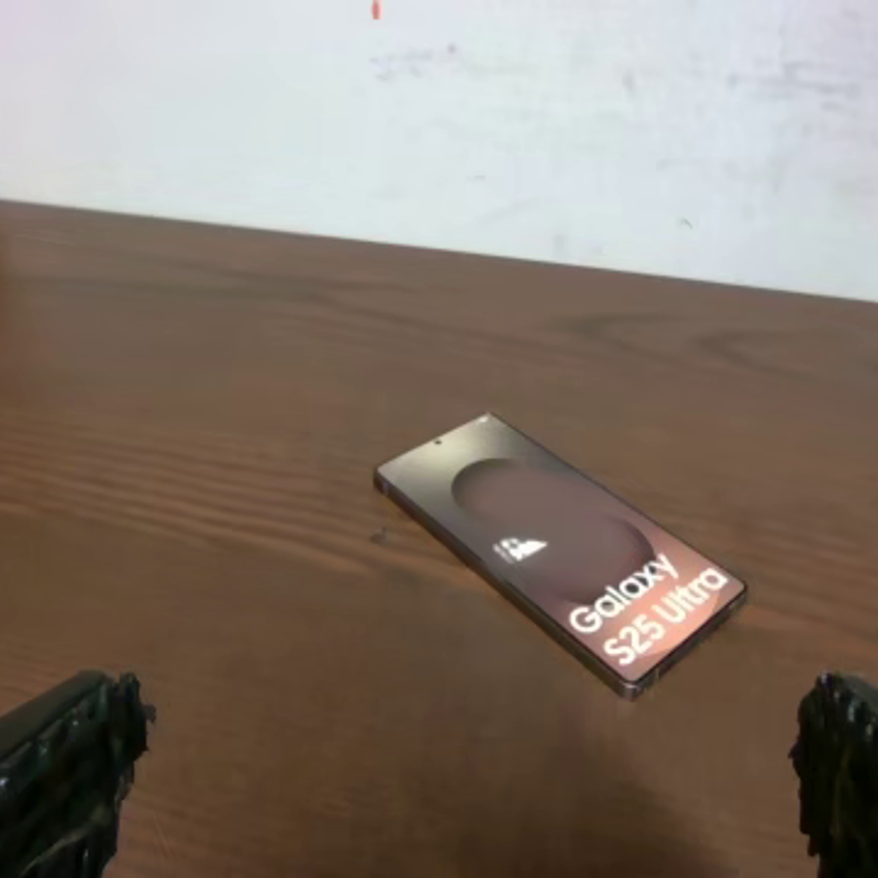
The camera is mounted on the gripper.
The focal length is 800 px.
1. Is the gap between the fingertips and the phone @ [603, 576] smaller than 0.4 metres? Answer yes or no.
yes
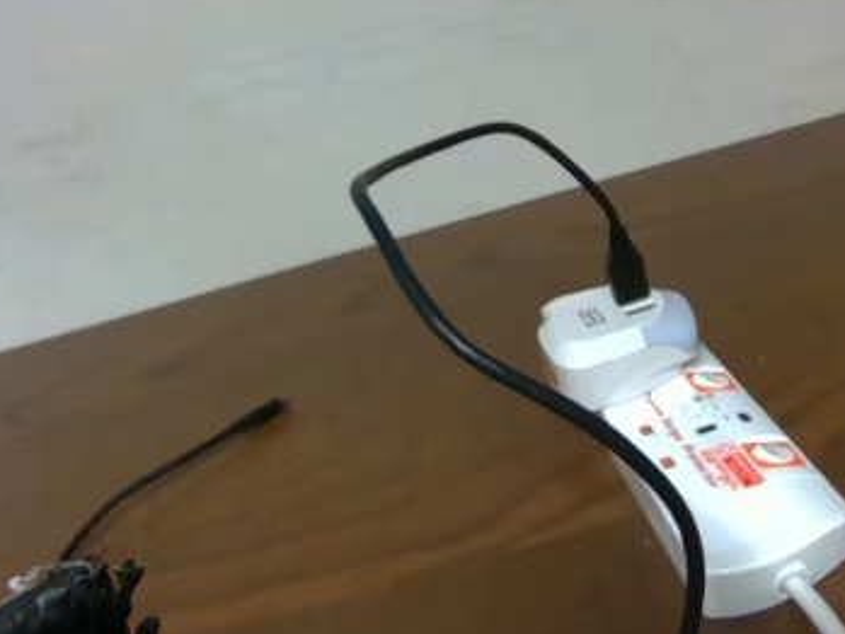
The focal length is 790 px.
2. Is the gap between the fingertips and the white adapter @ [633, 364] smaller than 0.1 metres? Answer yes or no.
no
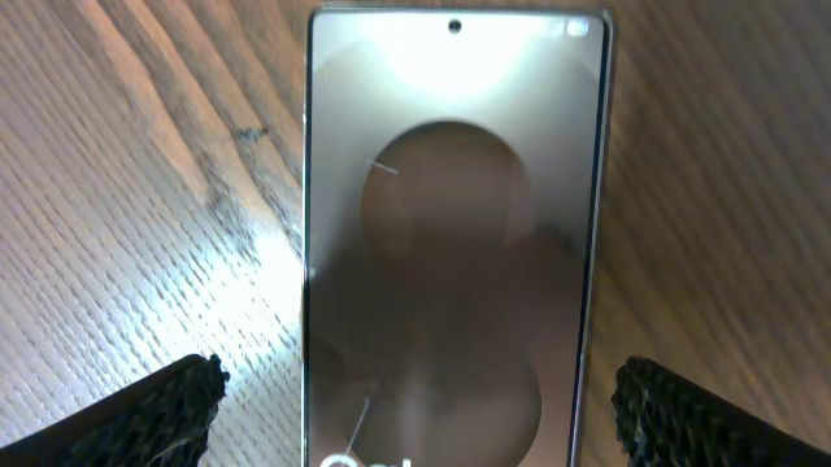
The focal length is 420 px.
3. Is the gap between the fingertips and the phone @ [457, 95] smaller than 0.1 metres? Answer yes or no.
yes
